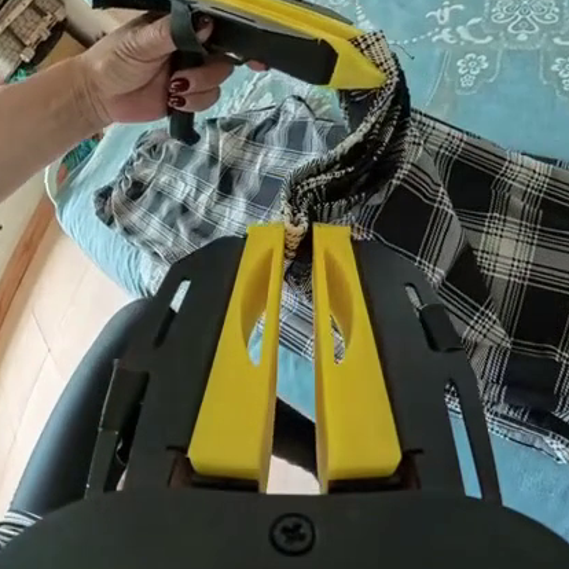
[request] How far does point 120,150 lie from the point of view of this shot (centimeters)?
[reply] 101.0 cm from the camera.
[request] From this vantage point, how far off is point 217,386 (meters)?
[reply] It's about 0.075 m away.
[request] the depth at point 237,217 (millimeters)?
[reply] Somewhere near 591 mm.
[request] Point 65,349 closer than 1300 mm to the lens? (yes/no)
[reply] No.
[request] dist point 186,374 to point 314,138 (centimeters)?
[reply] Around 53.2 cm, point to point.
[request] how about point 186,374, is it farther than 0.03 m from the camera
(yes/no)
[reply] Yes.
